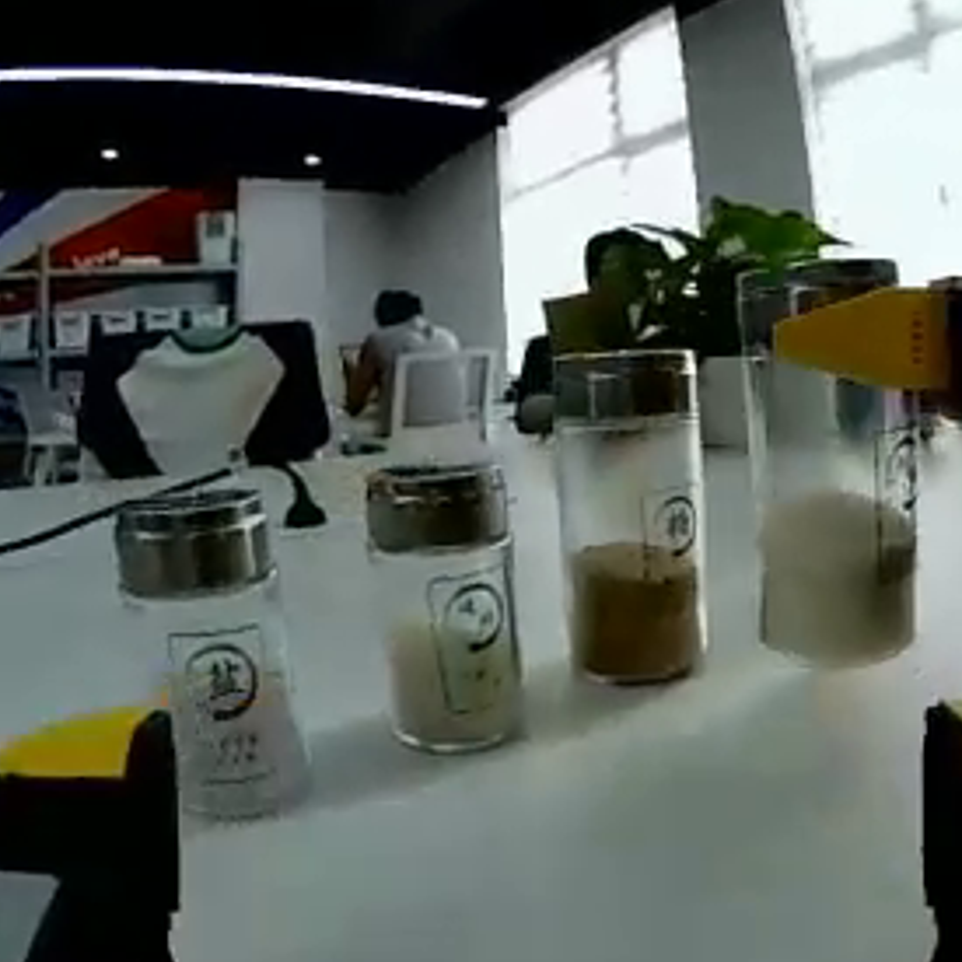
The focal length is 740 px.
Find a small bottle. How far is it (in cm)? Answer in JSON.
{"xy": [442, 554], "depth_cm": 20.8}
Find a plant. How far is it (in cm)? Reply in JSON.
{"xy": [666, 278], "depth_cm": 104.6}
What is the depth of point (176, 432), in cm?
114.9
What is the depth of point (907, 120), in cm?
232.4
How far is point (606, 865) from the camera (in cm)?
14.8
